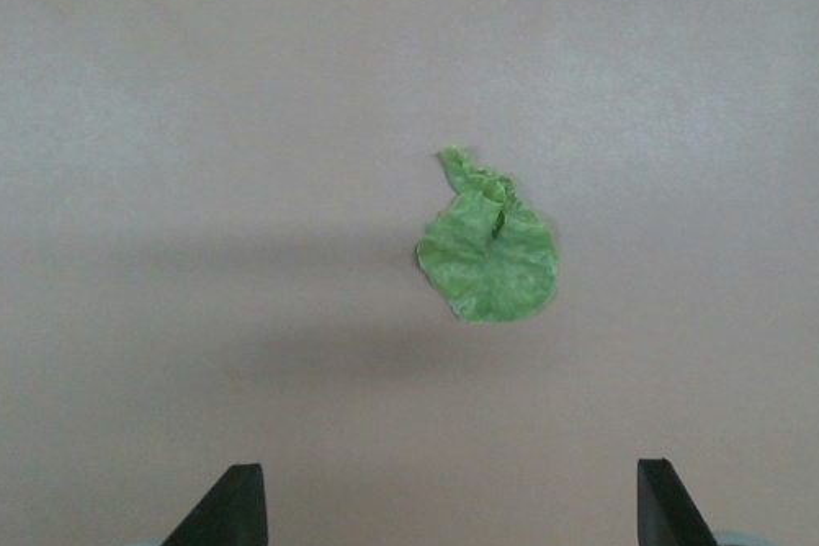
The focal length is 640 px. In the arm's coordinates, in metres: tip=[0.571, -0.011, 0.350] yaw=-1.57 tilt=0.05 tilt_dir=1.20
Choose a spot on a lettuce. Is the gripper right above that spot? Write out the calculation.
Lettuce: at (494, 262)
Where the gripper would land: (498, 271)
Error right in the image ≈ -0.004 m
Error up in the image ≈ 0.007 m
Image right, in the arm's axes = (cos(yaw), sin(yaw)) = (cos(-1.57), sin(-1.57)) = (0.001, -1.000)
Image up, in the arm's axes = (-sin(yaw), cos(yaw)) = (1.000, 0.001)
Move = error right × image right + error up × image up = -0.004 × (0.001, -1.000) + 0.007 × (1.000, 0.001) = (0.007, 0.004) m
New position = tip + move = (0.571, -0.011) + (0.007, 0.004) = (0.578, -0.007) m
Length of the move = √(0.007² + 0.004²) = 0.008 m
Lined up (within 0.02 m)? 0.008 < 0.02, so yes
